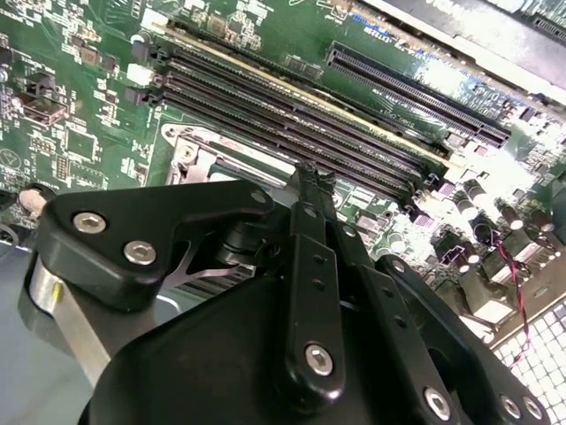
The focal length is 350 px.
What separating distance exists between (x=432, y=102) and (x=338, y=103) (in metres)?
0.042

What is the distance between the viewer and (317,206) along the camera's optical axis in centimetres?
12.7

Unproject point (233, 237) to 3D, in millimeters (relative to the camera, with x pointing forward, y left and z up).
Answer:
(106, 15, -8)

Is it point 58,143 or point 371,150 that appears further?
point 58,143

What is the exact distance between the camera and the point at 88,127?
7.28 inches

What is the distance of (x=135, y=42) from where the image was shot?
5.57 inches

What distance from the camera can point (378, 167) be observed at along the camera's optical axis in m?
0.178

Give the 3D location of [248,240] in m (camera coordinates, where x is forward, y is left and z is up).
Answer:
(0.108, 0.010, -0.009)

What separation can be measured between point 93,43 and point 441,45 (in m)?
0.151

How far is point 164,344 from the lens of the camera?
60mm

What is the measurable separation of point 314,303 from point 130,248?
40mm

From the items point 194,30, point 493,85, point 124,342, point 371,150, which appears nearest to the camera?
point 124,342

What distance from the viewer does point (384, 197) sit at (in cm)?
18.6

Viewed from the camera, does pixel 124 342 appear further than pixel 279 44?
No

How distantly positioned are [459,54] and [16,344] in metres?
0.241

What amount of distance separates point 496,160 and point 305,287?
0.476 feet

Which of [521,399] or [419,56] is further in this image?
[419,56]

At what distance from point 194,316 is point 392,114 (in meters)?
0.137

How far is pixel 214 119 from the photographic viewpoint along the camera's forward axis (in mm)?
171

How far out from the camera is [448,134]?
0.168 meters

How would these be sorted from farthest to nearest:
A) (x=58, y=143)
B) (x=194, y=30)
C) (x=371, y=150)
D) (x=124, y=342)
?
1. (x=58, y=143)
2. (x=371, y=150)
3. (x=194, y=30)
4. (x=124, y=342)

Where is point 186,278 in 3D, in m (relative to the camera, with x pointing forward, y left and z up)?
(0.098, 0.027, -0.019)

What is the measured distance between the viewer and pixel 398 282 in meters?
0.110
